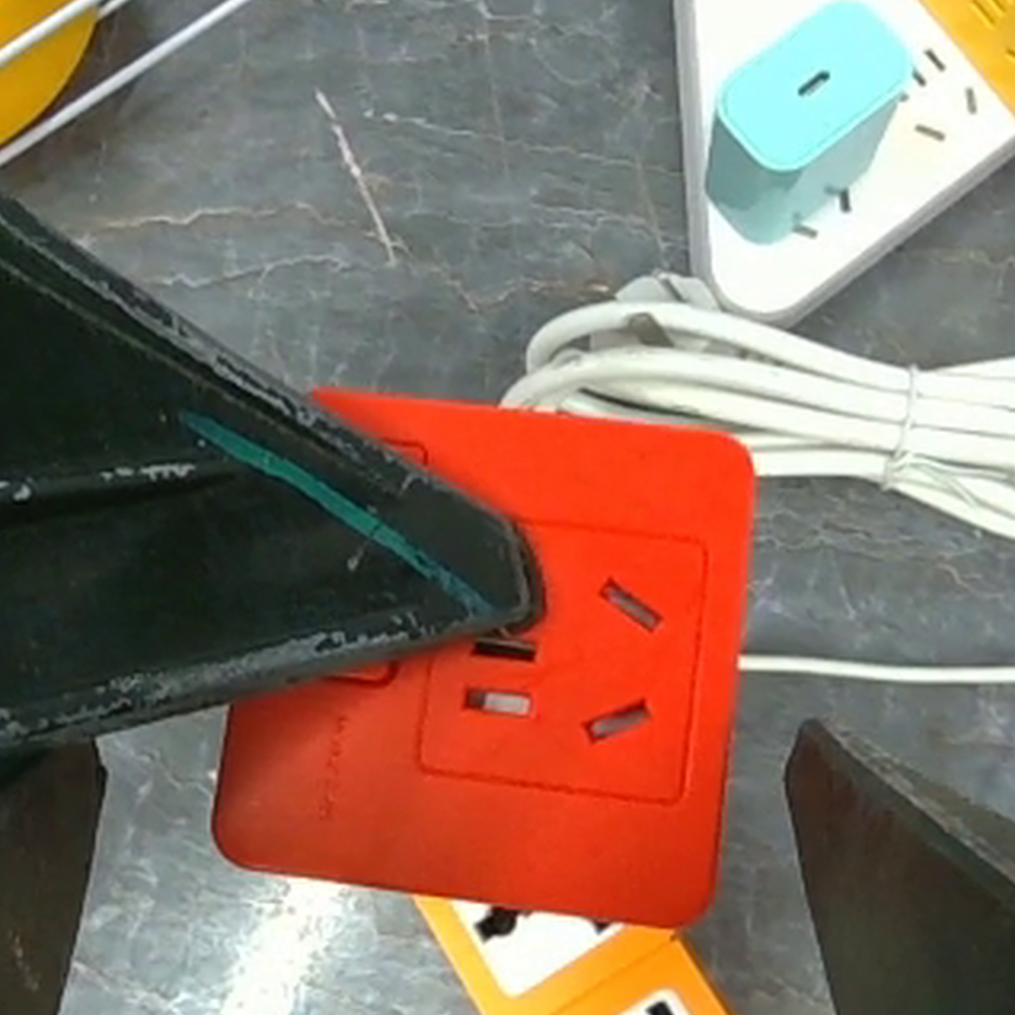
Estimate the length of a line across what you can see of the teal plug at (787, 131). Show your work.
Real size ~ 5.5 cm
Opposite edges: (709, 198), (897, 40)
Size in the image = sqrt((897 - 709)**2 + (198 - 40)**2) = 246 px
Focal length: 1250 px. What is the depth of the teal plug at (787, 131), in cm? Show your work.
Depth = focal length * real size / size in the image = 1250 * 5.5 / 246 = 27.9 cm
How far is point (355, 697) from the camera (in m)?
0.145
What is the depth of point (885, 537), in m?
0.331
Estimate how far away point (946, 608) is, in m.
0.324
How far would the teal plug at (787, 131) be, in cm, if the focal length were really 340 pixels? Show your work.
Depth = focal length * real size / size in the image = 340 * 5.5 / 246 = 7.6 cm
